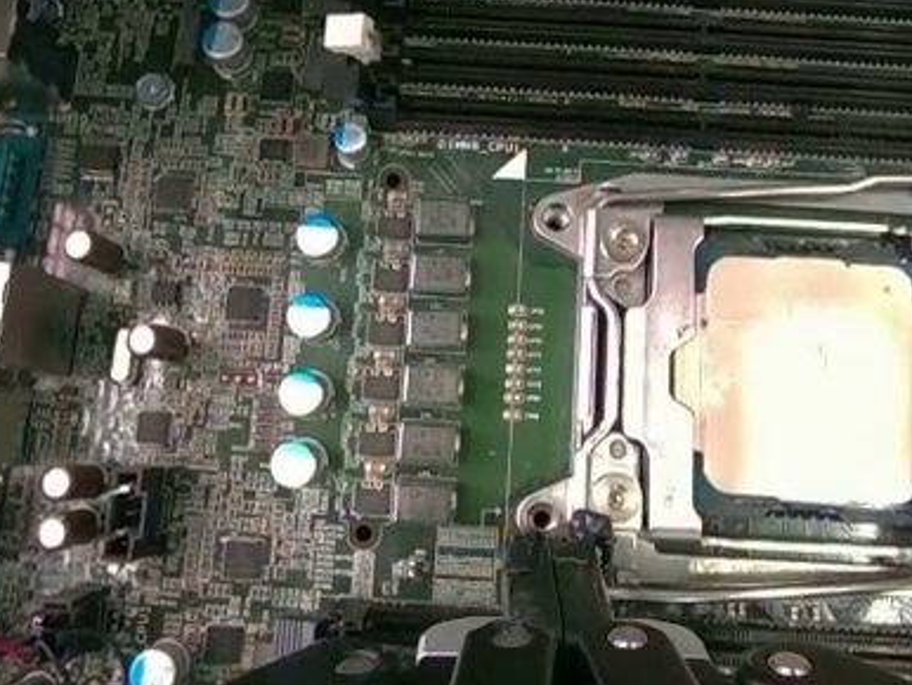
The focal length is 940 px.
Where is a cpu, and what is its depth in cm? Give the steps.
Pixel: (804, 374)
Opposite edges: (789, 500), (806, 258)
Apparent size = √((806 - 789)² + (500 - 258)²) = 243 px
Actual size ≈ 4.4 cm
Depth = focal length · actual size / apparent size = 940 · 4.4 / 243 = 17.0 cm
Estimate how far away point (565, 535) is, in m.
0.170
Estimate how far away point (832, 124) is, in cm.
18.7
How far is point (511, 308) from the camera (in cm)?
18.0
